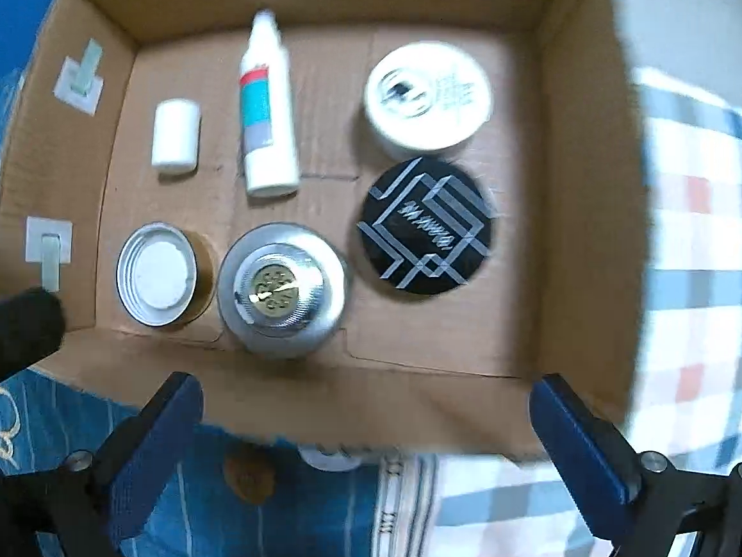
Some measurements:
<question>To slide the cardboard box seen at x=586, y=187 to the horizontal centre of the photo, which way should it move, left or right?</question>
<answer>left</answer>
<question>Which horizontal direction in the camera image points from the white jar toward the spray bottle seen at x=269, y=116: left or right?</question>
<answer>left</answer>
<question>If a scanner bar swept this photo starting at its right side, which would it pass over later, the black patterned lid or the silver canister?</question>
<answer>the silver canister</answer>
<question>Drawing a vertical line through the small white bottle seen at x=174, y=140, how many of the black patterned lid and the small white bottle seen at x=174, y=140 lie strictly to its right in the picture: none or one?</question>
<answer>one</answer>
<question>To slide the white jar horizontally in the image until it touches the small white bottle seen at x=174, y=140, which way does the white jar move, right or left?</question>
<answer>left</answer>
